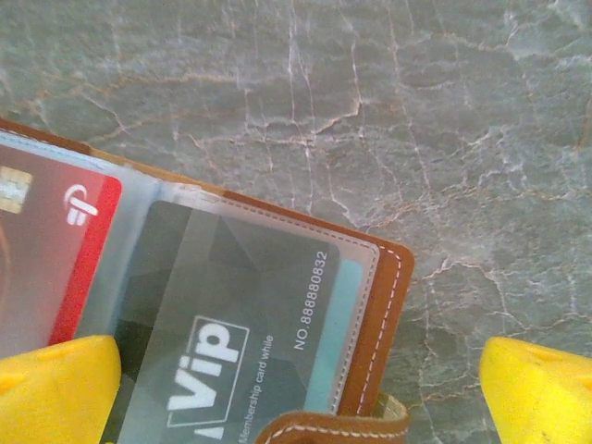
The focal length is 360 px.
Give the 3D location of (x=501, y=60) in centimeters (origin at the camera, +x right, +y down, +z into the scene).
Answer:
(7.0, -5.5, 12.5)

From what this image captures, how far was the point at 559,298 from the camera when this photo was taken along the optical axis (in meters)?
0.116

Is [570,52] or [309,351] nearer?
[309,351]

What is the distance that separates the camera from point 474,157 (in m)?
0.120

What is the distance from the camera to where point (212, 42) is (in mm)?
119

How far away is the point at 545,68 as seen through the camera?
0.126 meters

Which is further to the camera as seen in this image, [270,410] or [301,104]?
[301,104]

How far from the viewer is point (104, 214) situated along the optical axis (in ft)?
0.306

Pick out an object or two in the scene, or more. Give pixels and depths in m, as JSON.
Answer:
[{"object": "red card", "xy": [55, 250], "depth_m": 0.091}, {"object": "teal-green card", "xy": [240, 315], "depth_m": 0.095}]

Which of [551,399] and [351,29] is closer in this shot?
[551,399]

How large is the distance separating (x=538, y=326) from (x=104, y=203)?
134mm

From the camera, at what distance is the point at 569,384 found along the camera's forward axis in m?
0.067

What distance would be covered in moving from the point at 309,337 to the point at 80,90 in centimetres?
10.5

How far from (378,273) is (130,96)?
0.095 metres

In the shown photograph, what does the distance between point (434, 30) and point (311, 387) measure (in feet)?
0.400

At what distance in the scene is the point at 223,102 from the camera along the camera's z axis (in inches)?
4.61

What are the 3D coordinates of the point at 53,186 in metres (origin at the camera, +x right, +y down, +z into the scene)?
(-0.064, -0.008, 0.093)

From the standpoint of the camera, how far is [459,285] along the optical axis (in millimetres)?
115
